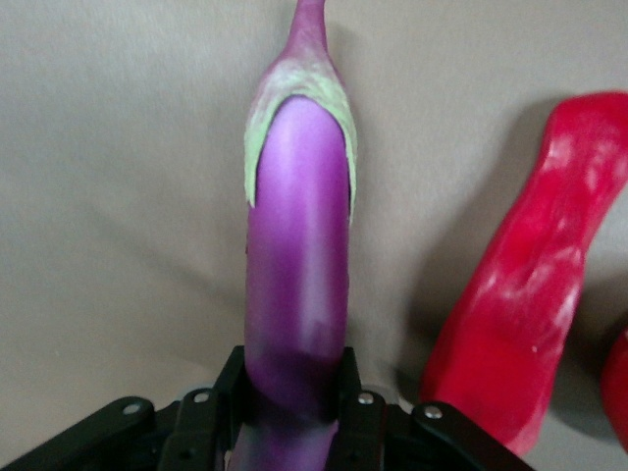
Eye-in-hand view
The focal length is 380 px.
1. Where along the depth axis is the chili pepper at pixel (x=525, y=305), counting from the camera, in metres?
approximately 0.129 m
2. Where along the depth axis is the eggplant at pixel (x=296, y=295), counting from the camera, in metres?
approximately 0.118 m
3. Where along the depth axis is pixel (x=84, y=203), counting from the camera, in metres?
approximately 0.155 m
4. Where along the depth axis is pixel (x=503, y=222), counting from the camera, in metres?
approximately 0.140 m
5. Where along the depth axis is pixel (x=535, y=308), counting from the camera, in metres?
approximately 0.128 m
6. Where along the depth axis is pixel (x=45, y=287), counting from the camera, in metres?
approximately 0.163 m
